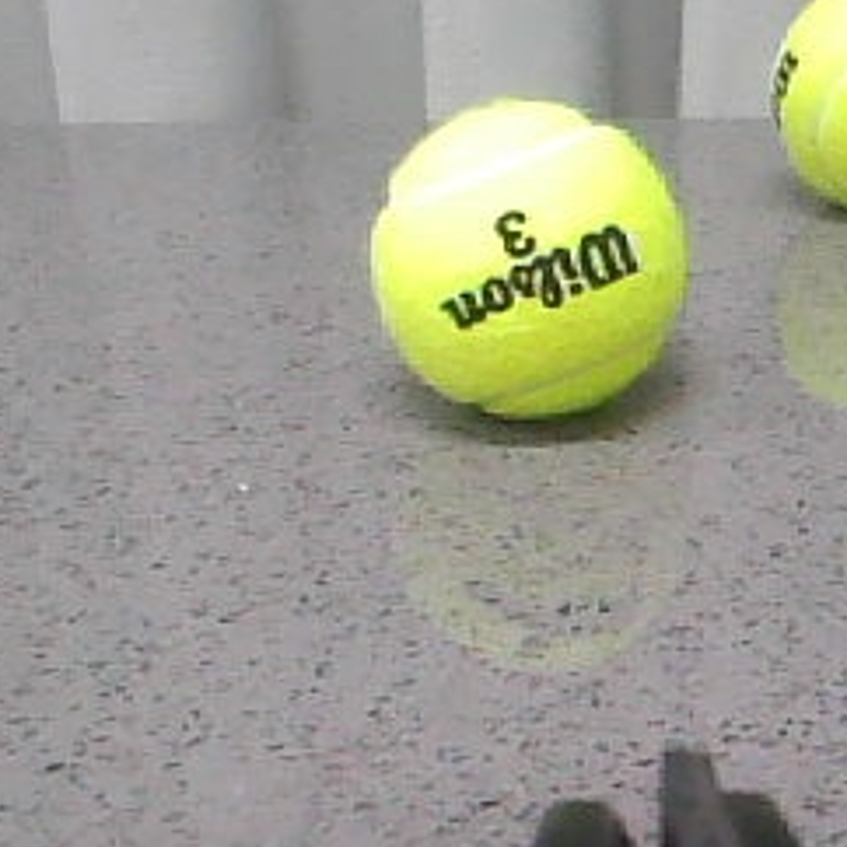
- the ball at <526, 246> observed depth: 36cm
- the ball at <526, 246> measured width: 7cm
